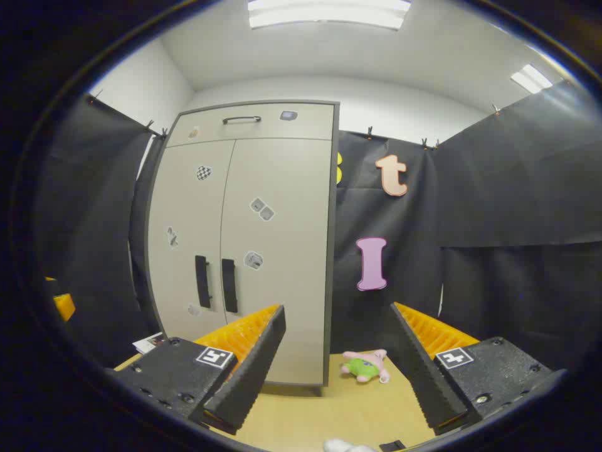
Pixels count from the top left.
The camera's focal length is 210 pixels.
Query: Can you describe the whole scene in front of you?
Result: A pale cabinet with dark handles and several stickers stands on a light wooden surface, with dark curtains around it and a white ceiling with lights above. Colourful letters hang on the curtain to the right of the cabinet, and a pink and green soft-looking object lies below them. Two black gripper fingers with orange inner parts reach in from the bottom of the view.
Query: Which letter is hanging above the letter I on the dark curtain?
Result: The letter t is hanging above it.
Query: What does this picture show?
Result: It shows a gripper's view of a light-coloured cabinet with stickers on its doors, surrounded by dark curtains.
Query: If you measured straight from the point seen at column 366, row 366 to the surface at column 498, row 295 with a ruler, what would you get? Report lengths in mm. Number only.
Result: 683
